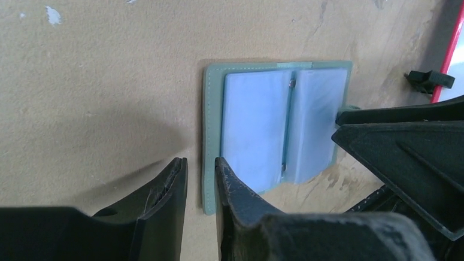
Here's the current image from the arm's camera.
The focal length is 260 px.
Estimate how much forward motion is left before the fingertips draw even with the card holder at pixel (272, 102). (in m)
About 0.052 m along the axis.
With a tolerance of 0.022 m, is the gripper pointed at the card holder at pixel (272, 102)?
no
